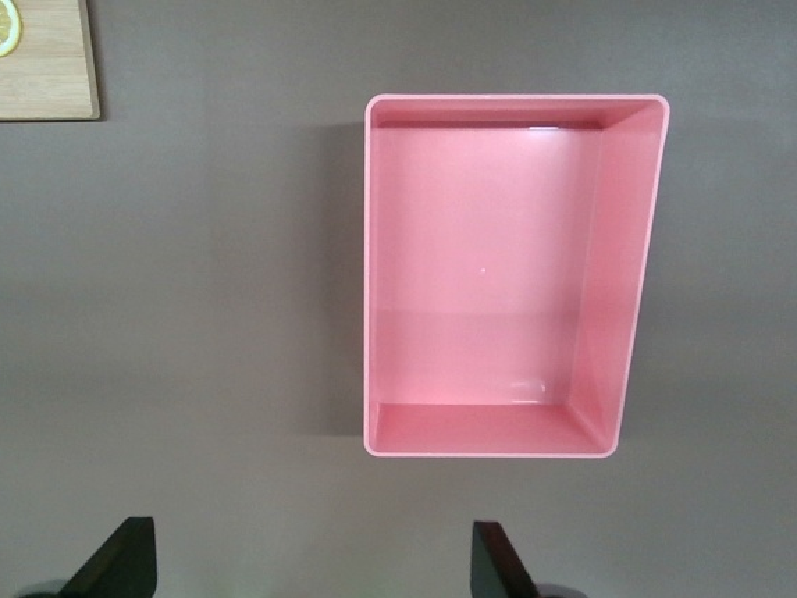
The pink bin measures 26 centimeters across.
